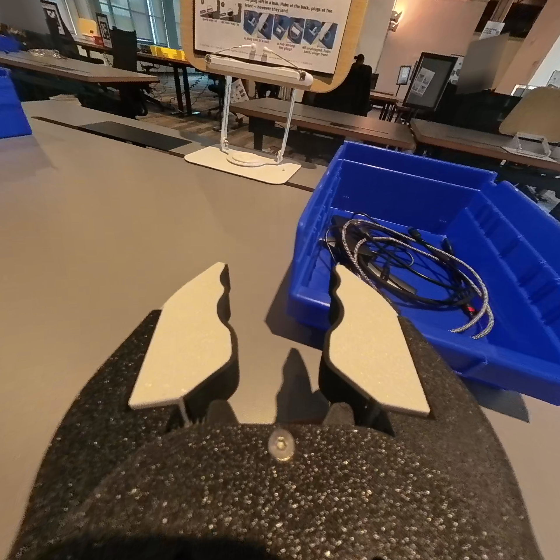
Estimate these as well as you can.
<question>In this image, is point (7, 466) over 8 centimeters away from the camera? Reply YES or NO.</question>
<answer>YES.</answer>
<question>In this image, is point (209, 9) over 20 centimeters away from the camera? Reply YES or NO.</question>
<answer>YES.</answer>
<question>In this image, is point (229, 198) over 30 centimeters away from the camera? Reply YES or NO.</question>
<answer>YES.</answer>
<question>In this image, is point (408, 222) over 60 centimeters away from the camera? Reply YES or NO.</question>
<answer>NO.</answer>
